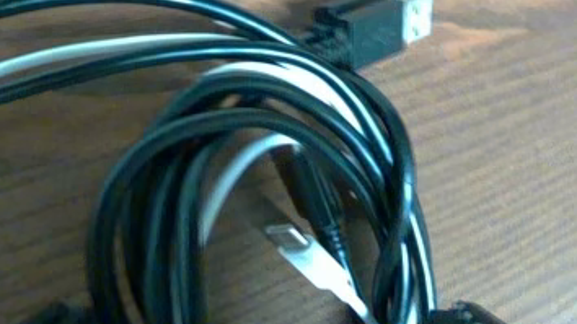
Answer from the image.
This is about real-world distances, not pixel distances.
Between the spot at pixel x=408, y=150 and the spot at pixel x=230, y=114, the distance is 1.8 inches.
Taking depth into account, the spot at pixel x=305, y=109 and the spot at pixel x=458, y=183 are 3.0 inches apart.
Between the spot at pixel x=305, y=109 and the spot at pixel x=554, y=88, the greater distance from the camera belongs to the spot at pixel x=554, y=88.
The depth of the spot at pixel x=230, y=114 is 4.4 inches.
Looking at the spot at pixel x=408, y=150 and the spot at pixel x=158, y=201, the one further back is the spot at pixel x=408, y=150.
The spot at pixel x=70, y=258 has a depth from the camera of 4.9 inches.
